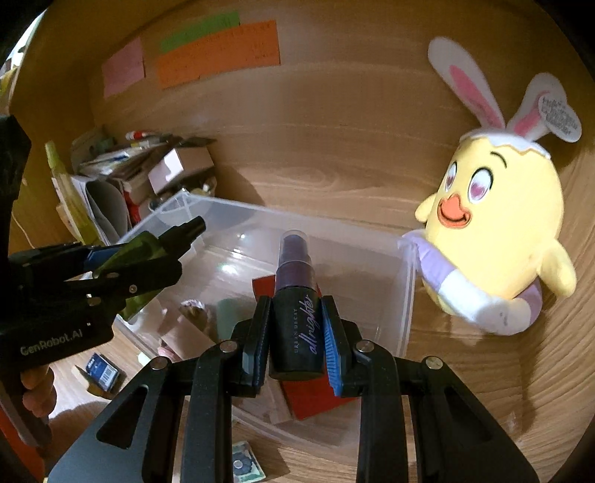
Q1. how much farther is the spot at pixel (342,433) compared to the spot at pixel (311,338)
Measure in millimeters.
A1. 29 millimeters

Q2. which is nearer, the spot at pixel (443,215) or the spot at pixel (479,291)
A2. the spot at pixel (479,291)

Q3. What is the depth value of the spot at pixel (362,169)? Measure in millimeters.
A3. 266 millimeters

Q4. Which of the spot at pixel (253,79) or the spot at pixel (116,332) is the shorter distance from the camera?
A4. the spot at pixel (116,332)

